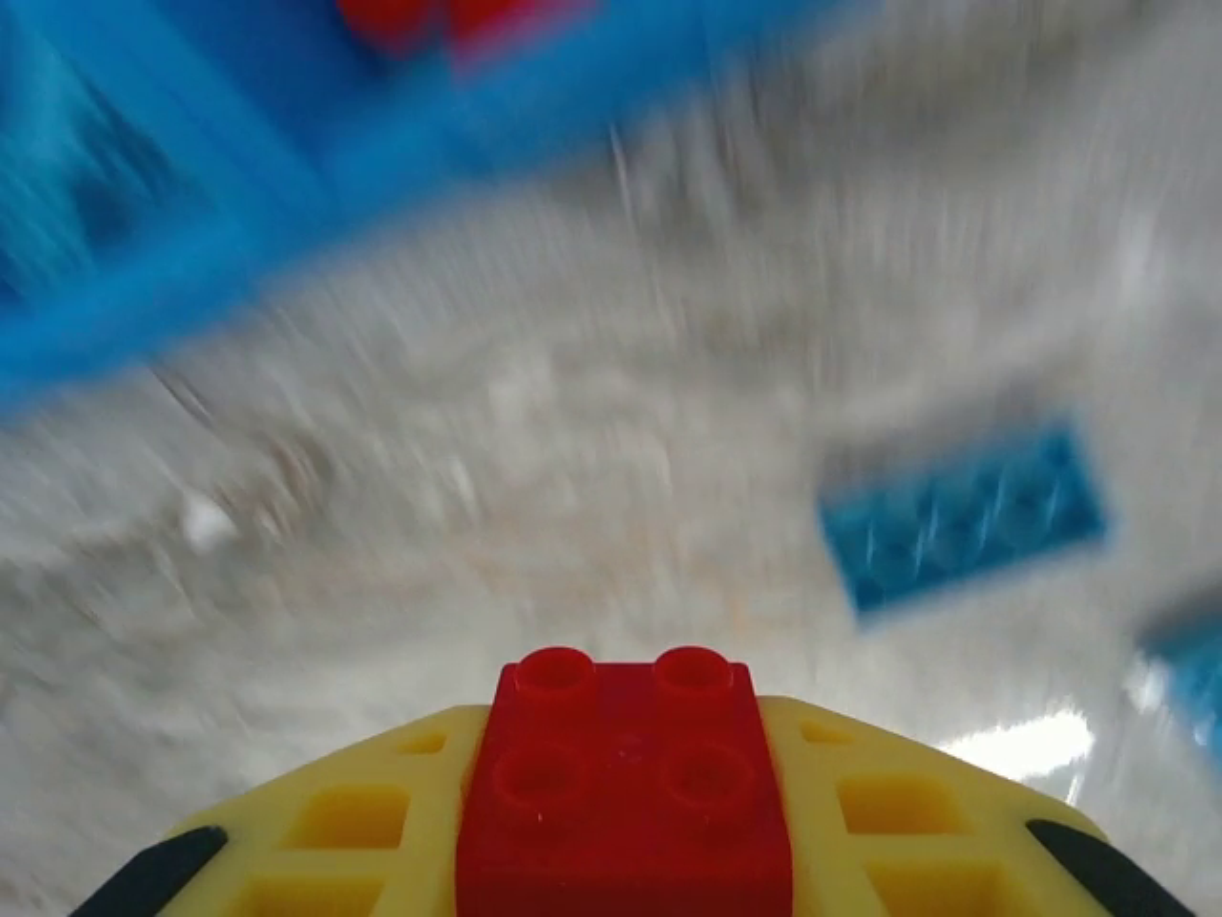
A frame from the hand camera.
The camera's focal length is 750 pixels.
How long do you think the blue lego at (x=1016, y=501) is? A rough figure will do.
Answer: ~6cm
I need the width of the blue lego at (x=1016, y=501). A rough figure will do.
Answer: ~3cm
